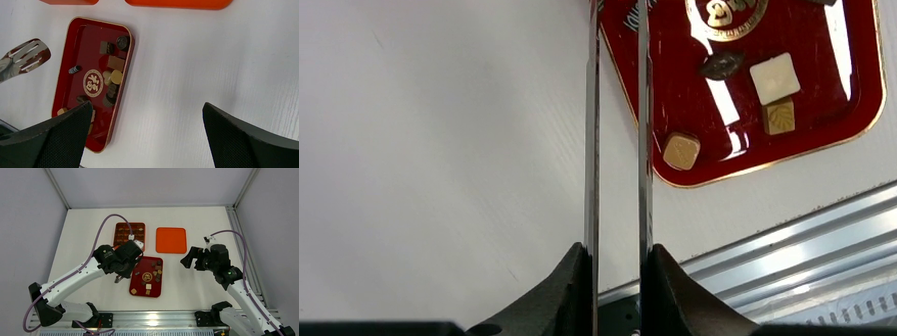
How much more forward travel do the fingers need to be level with the cream square seen at (775, 76)? Measure in mm. No need to be exact. Answer in a sentence. The fingertips would draw level with the cream square seen at (775, 76) after a forward move of 155 millimetres.
I need to line up with the cream square seen at (775, 76). How far sideways? Measure in mm. No need to be exact. Answer in a sentence. The sideways correction needed to align the end effector with the cream square seen at (775, 76) is 104 millimetres to the right.
